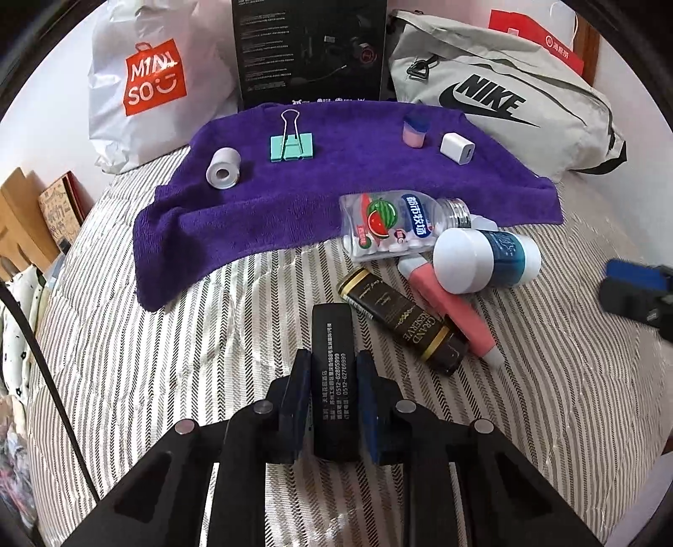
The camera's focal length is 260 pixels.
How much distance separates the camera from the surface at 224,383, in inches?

4.7 inches

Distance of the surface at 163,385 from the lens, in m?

0.115 meters

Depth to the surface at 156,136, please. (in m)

0.234 meters

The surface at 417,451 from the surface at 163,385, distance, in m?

0.131 meters

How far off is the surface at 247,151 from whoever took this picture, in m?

0.237 meters

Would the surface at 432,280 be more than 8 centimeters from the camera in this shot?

yes

